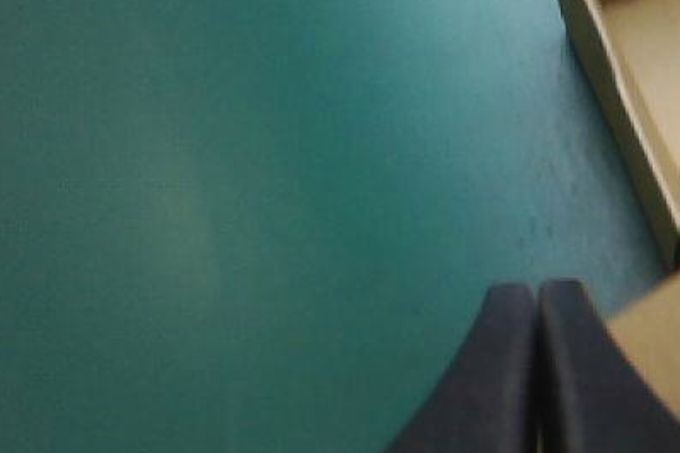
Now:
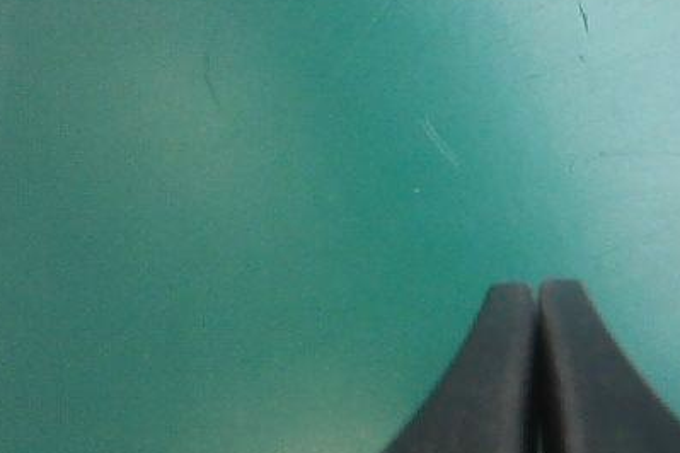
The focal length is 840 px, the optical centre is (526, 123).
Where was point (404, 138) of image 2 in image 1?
out of view
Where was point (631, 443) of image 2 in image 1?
on the gripper
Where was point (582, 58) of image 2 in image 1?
out of view
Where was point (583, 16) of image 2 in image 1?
out of view
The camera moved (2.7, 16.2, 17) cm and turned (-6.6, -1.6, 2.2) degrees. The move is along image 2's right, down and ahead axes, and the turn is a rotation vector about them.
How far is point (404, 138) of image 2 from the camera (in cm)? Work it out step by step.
In image 1: out of view, so can't triangulate
Estimated depth ≈ 23.0 cm
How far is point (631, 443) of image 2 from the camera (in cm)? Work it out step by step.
In image 1: it moves with the camera, so can't triangulate
Estimated depth ≈ 7.7 cm
